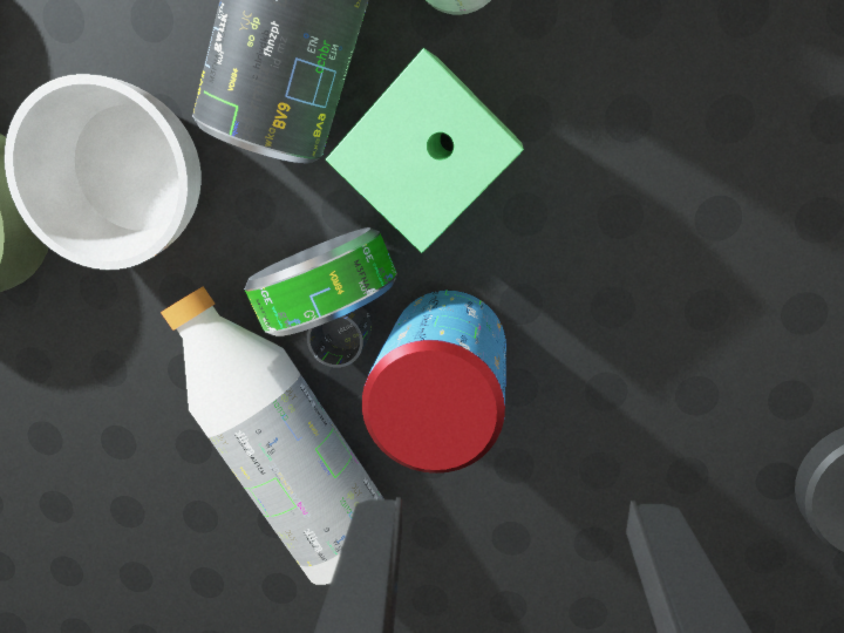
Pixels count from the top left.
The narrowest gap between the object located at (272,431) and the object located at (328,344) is 17 millimeters.
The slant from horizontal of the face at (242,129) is 3°.
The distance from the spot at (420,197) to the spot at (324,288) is 70 millimeters.
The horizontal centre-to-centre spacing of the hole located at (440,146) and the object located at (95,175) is 203 millimeters.
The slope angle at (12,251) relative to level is 90°.
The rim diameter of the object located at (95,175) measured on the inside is 101 millimeters.
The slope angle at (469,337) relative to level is 90°.
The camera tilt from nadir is 18°.
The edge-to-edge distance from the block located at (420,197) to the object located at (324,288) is 17 millimeters.
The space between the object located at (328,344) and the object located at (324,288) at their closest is 4 millimeters.
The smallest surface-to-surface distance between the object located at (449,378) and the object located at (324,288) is 20 millimeters.
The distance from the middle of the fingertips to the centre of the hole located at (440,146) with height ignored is 53 millimeters.
